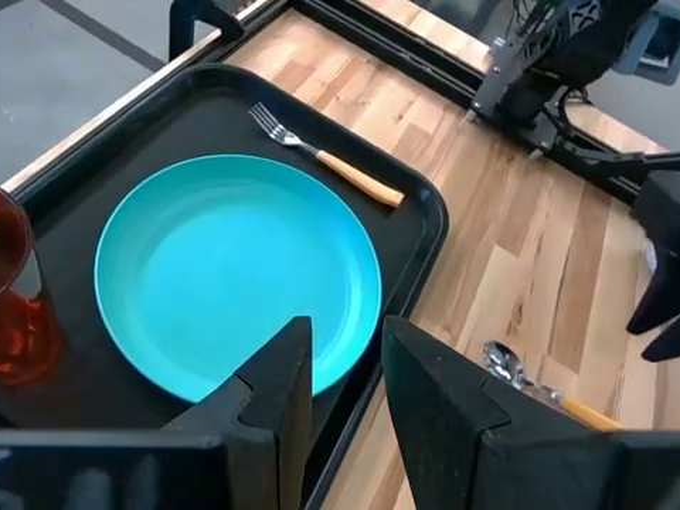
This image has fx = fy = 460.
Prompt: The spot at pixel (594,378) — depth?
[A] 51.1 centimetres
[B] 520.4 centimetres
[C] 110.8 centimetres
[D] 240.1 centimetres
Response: A

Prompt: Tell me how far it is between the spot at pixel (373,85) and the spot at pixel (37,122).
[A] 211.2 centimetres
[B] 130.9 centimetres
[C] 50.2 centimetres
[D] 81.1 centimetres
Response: B

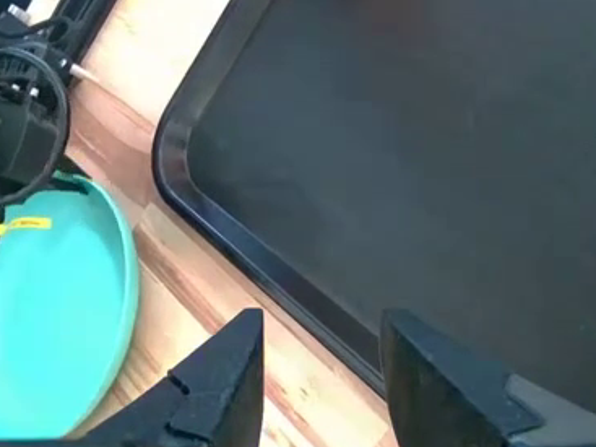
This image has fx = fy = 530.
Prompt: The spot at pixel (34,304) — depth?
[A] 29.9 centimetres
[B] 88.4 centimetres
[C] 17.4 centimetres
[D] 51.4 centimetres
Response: D

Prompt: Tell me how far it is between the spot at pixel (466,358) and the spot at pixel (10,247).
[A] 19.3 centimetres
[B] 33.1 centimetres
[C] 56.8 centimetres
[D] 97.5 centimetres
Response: C

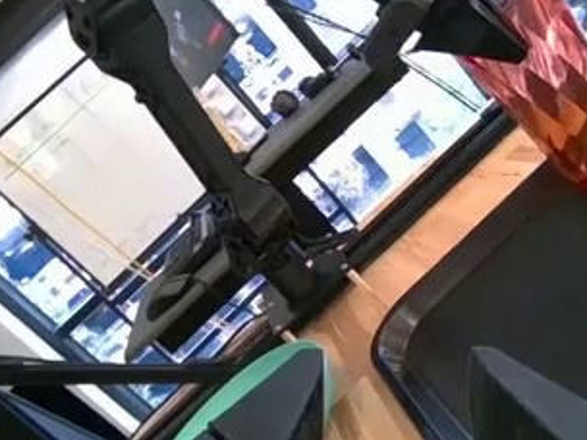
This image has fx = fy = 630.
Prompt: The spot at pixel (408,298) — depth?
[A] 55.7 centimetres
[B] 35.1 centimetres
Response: A

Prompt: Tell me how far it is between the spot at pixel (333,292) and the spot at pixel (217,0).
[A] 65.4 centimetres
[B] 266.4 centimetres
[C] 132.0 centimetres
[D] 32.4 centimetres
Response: A

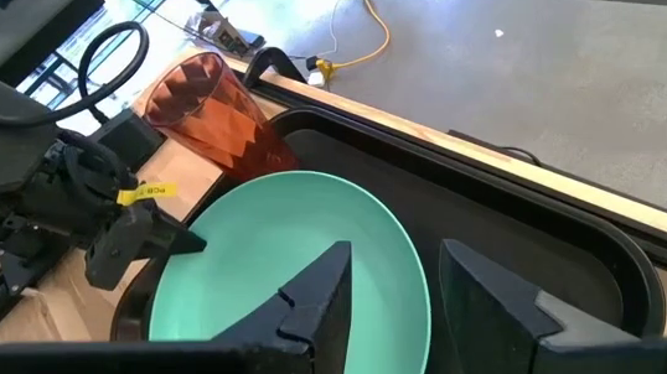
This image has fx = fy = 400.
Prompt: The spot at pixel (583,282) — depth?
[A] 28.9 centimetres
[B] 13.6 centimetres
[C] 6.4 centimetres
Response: A

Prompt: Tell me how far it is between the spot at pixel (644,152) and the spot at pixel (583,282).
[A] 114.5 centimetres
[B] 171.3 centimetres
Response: A

